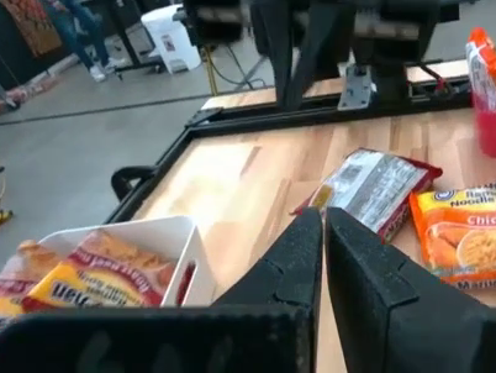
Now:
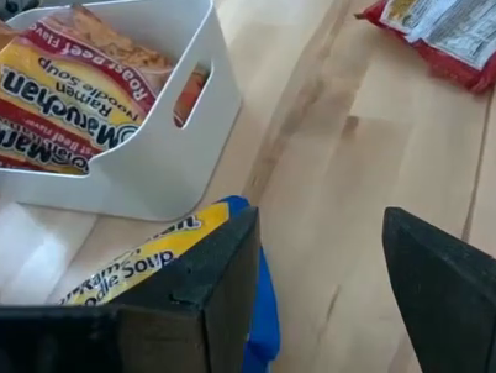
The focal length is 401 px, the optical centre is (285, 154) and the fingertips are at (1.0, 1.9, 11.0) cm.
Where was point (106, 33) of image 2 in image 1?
[120, 246]
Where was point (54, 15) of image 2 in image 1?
[89, 239]
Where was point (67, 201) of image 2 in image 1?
out of view
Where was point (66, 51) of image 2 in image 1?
[93, 263]
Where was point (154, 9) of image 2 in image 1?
[153, 227]
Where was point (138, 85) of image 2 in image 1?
[143, 281]
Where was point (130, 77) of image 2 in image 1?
[136, 276]
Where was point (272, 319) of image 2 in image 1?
out of view
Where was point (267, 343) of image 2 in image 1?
out of view
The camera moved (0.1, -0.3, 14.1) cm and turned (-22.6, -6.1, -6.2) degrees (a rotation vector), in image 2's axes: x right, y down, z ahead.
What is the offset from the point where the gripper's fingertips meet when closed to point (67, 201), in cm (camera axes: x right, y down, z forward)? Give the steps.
In image 1: out of view, so can't triangulate
Estimated depth ≈ 26.8 cm
Right of the camera ≈ -14.8 cm
Down from the camera ≈ 3.2 cm
Offset = (right, down, depth) − fingertips = (-14.8, 3.2, 26.8) − (1.0, 1.9, 11.0) = (-15.8, 1.3, 15.8) cm
Would the fingertips close on that exact spot? no
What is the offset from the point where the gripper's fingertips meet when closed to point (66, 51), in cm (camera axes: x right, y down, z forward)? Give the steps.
In image 1: (93, 263)
Lens distortion: small
With the camera's turn undone = (93, 263) rotated by (22.6, 6.1, 6.2) degrees = (145, 83)
Parallax in x = 145 − 66 = 79 px
Pixels from centre = 145 − 285 = -140 px
Depth = (focal length × move right − pixels from centre × move ahead) / parallax = (401 × 0.1 − (-140) × 14.1) / 79 = (40.1 − (-1974)) / 79 = 2014.1 / 79 = 25.5 cm
Right of the camera ≈ -14.2 cm
Down from the camera ≈ -6.6 cm
Offset = (right, down, depth) − fingertips = (-14.2, -6.6, 25.5) − (1.0, 1.9, 11.0) = (-15.2, -8.5, 14.5) cm
Would the fingertips close on that exact spot? no
